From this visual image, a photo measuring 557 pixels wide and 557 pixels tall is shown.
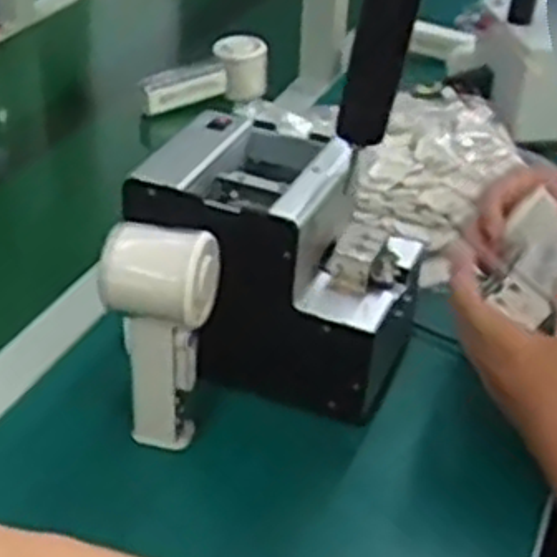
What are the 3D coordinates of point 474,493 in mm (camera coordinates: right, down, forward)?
(121, 133, 643)

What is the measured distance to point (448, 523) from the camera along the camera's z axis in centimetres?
63.8

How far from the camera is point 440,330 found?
30.61 inches

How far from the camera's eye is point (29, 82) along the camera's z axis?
4.707 feet

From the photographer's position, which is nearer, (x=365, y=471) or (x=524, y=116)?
(x=365, y=471)

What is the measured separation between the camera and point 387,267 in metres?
0.710

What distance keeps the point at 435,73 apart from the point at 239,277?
27.65 inches

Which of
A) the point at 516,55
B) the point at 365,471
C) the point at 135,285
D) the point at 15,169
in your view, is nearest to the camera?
the point at 135,285

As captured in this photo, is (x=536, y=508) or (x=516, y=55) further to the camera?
(x=516, y=55)

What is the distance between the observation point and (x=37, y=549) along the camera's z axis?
43.3 cm

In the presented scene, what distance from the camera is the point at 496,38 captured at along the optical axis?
1.097 metres

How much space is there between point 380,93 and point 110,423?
27.4 cm

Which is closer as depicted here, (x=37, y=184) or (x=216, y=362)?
(x=216, y=362)

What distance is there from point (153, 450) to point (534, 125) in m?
0.626

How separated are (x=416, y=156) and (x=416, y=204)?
0.252 ft

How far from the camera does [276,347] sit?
68.3 centimetres

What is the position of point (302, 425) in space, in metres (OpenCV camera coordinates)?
(0.016, 0.097, 0.682)

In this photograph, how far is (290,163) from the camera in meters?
0.748

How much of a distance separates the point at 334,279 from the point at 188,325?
0.424 feet

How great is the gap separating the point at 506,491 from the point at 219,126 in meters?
0.312

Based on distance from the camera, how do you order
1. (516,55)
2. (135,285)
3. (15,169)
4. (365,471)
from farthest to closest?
(15,169) → (516,55) → (365,471) → (135,285)

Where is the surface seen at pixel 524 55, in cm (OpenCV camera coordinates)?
(24.6, -22.4, 104.0)

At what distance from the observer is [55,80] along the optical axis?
2360mm
